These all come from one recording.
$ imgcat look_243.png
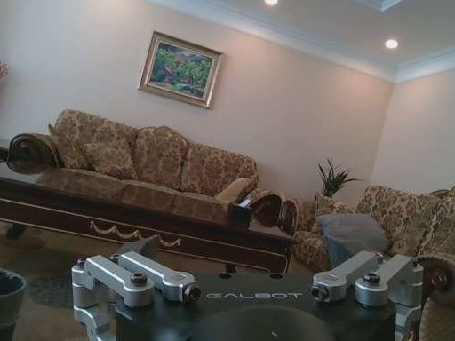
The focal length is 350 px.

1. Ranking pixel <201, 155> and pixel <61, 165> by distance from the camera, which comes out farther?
pixel <201, 155>
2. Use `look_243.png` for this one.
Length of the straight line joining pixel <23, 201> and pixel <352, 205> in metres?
about 3.52 metres
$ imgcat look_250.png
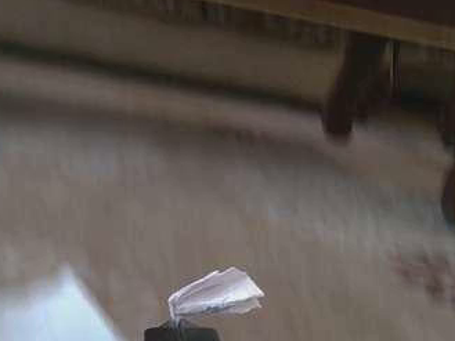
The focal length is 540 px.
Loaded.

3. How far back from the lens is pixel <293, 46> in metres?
about 2.00 metres
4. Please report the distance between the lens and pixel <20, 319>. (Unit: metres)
about 0.38 metres
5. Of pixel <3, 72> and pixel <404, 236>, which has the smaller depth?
pixel <404, 236>
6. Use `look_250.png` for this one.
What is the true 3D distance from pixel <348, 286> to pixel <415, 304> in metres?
about 0.08 metres
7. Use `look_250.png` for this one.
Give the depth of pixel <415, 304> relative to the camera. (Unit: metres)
about 0.69 metres
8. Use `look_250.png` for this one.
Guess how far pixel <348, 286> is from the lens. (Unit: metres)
about 0.69 metres
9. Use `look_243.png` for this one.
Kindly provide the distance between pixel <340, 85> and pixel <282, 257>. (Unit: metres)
about 2.94 metres
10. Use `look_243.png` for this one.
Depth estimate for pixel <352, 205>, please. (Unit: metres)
about 4.14 metres
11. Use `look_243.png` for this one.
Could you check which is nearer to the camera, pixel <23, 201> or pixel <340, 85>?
pixel <23, 201>
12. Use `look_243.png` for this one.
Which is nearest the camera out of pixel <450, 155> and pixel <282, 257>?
pixel <282, 257>
